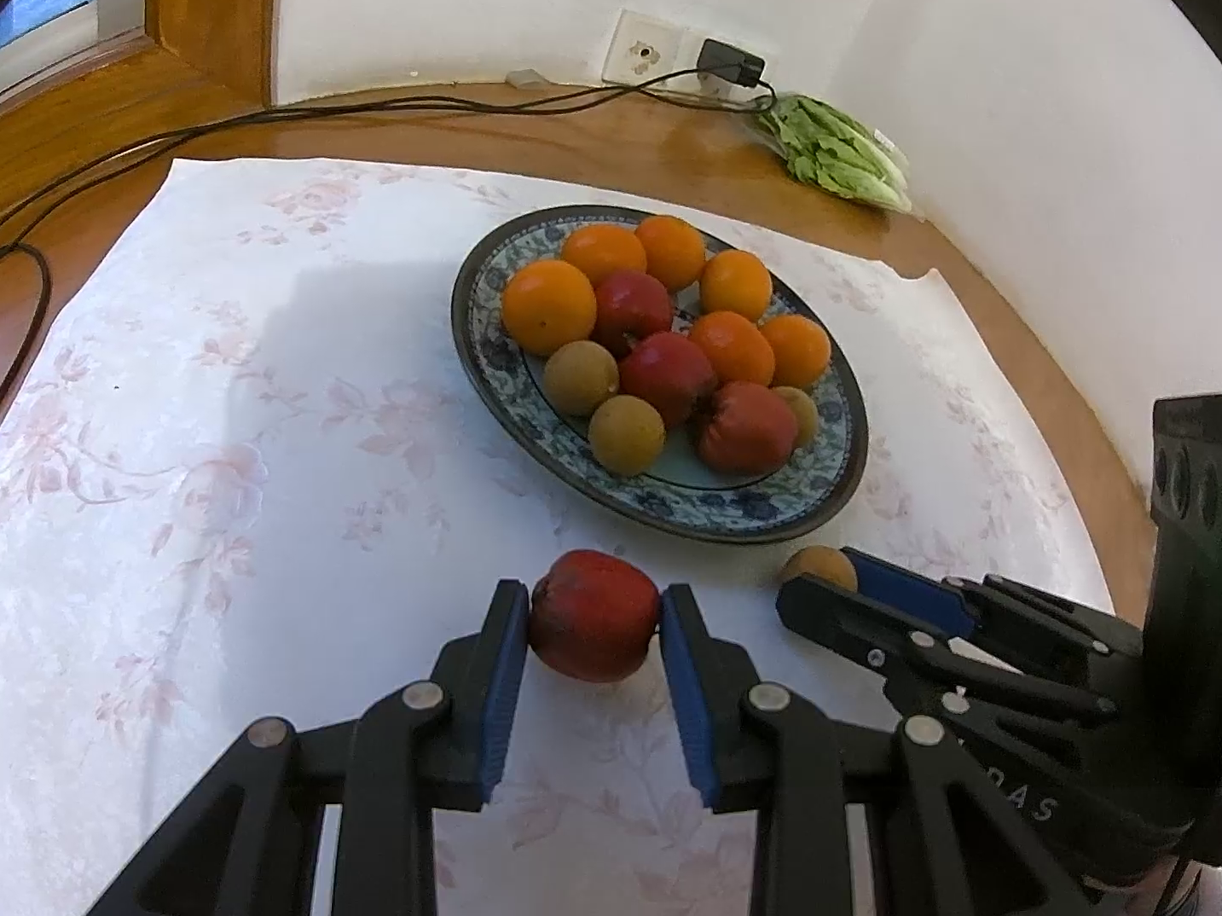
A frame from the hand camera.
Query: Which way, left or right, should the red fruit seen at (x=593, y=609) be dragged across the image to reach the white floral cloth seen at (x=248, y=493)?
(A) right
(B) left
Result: B
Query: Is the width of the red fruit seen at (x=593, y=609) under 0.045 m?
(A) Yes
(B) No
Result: A
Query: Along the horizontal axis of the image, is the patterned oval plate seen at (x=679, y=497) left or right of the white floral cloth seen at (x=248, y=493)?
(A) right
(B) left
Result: A
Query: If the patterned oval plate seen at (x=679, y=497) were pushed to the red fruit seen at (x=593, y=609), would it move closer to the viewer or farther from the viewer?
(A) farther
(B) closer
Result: B
